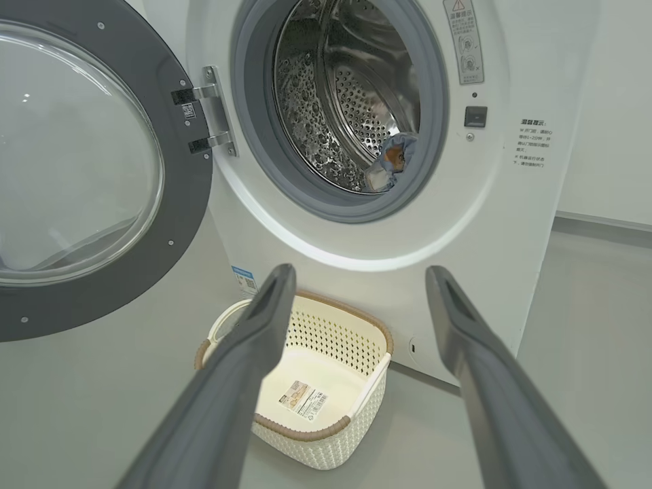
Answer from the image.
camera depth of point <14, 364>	745 millimetres
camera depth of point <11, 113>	365 millimetres
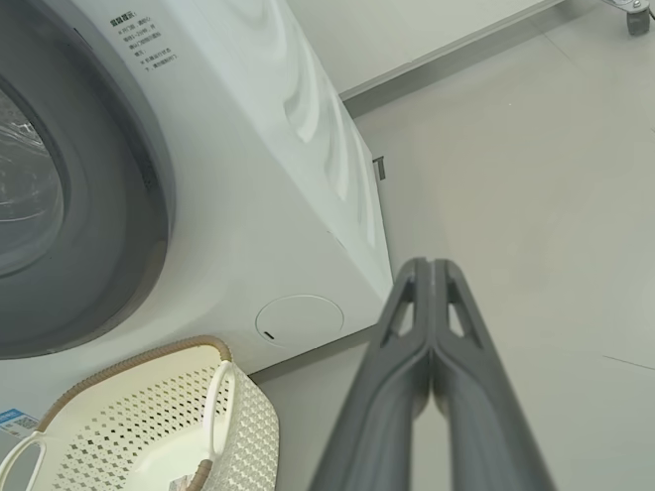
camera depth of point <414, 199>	854 millimetres
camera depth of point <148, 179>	446 millimetres
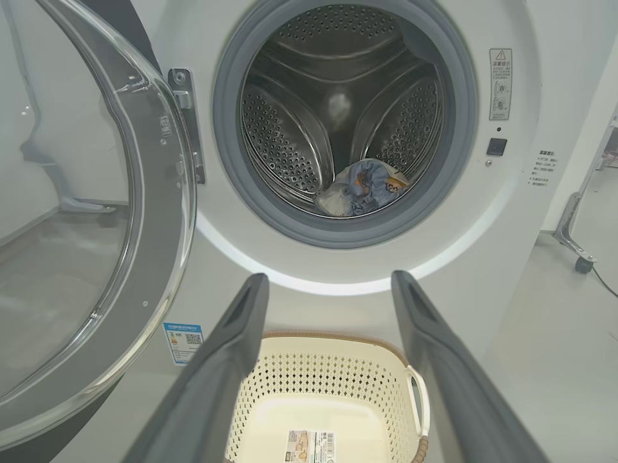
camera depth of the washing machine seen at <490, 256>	436 millimetres
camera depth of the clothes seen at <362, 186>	543 millimetres
